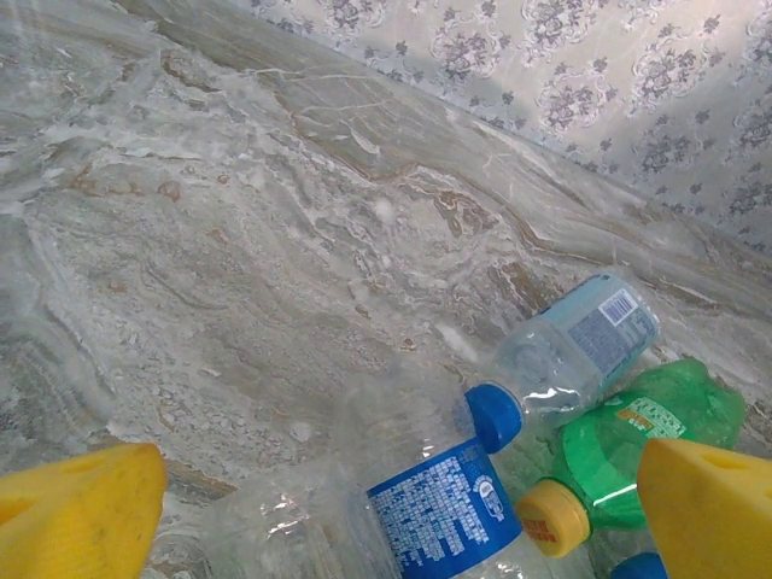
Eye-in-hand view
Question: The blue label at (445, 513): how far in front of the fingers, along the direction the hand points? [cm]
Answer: Close to 5.9 cm.

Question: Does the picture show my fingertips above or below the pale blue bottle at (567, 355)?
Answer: In the picture, the fingertips are below the pale blue bottle at (567, 355).

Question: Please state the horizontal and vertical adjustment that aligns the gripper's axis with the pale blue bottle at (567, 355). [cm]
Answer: Go 8.9 cm right and 6.5 cm down.

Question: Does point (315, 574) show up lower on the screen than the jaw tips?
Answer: Yes.

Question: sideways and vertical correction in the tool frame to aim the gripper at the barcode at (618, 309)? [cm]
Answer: Aligning the claw with the barcode at (618, 309) in the gripper's frame takes 13.2 cm right and 6.0 cm down.

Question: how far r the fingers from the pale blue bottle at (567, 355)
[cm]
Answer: Distance is 17.9 cm.

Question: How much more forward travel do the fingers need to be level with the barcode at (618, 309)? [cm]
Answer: Approx. 18.2 cm.

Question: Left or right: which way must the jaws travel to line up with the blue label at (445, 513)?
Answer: It's right for the blue label at (445, 513).

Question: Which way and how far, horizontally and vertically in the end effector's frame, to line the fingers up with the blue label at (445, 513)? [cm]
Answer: Move the gripper 1.9 cm right and 8.5 cm down.

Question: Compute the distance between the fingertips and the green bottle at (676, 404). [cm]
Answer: That's about 22.2 cm.

